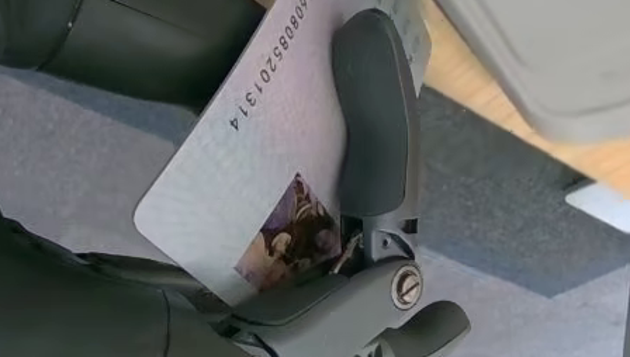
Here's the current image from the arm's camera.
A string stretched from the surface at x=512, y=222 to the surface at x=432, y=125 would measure 0.47 metres.
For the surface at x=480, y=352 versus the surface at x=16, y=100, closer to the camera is the surface at x=16, y=100.
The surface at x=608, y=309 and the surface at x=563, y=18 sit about 2.19 metres from each other.
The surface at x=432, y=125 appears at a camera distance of 1.31 metres.
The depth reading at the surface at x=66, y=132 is 1.40 metres.
